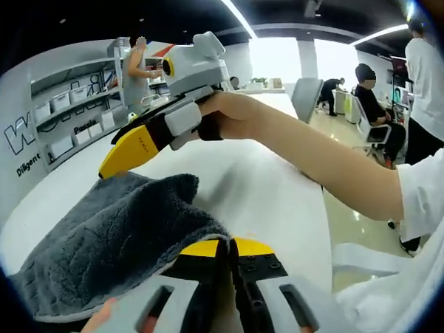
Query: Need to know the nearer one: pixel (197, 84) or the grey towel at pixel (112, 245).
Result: grey towel at pixel (112, 245)
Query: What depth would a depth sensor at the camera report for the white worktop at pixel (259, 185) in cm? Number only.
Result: 19.0
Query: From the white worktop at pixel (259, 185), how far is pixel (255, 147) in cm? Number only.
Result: 11.9
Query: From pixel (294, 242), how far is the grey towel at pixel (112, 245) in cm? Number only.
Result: 15.2
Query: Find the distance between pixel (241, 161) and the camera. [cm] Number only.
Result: 25.2
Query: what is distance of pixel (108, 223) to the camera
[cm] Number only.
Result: 9.8
